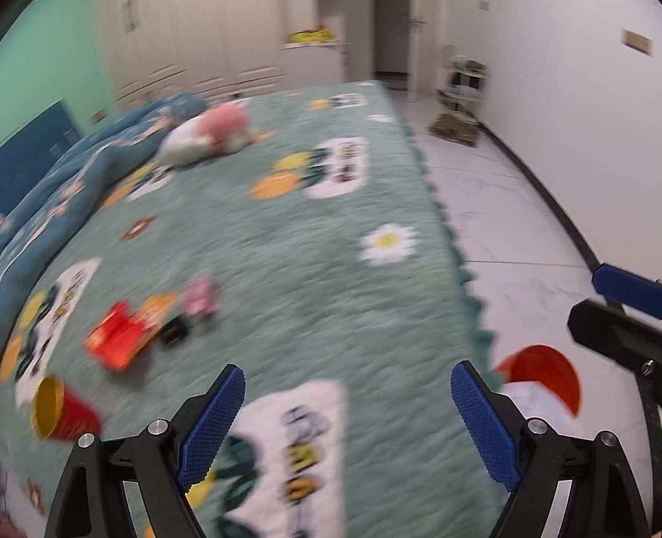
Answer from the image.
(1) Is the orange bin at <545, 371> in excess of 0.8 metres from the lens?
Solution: no
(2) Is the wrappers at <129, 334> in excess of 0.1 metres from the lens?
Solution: yes
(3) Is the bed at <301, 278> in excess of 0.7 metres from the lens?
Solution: no
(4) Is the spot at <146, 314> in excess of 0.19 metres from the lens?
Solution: yes
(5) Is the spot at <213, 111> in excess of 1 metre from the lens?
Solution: no
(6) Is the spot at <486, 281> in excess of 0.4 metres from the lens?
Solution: yes
